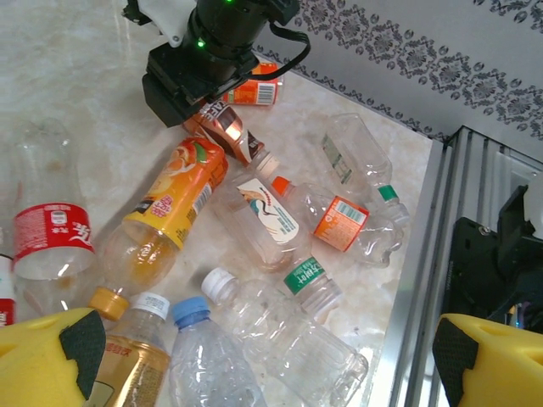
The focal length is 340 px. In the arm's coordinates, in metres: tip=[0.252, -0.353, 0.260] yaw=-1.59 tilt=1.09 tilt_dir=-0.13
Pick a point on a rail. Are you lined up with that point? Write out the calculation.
Rail: pixel (433, 254)
Going straight down, the gripper lands at: (208, 405)
Gap right in the image ≈ 0.268 m
Gap up in the image ≈ 0.172 m
Image right, in the arm's axes = (cos(yaw), sin(yaw)) = (cos(-1.59), sin(-1.59)) = (-0.019, -1.000)
Image up, in the arm's axes = (-sin(yaw), cos(yaw)) = (1.000, -0.019)
Move = gap right × image right + gap up × image up = 0.268 × (-0.019, -1.000) + 0.172 × (1.000, -0.019) = (0.167, -0.271) m
Target = tip + move = (0.252, -0.353) + (0.167, -0.271) = (0.419, -0.624) m
Length of the move = √(0.167² + (-0.271)²) = 0.318 m
Lined up (within 0.02 m)? 0.318 ≥ 0.02, so no
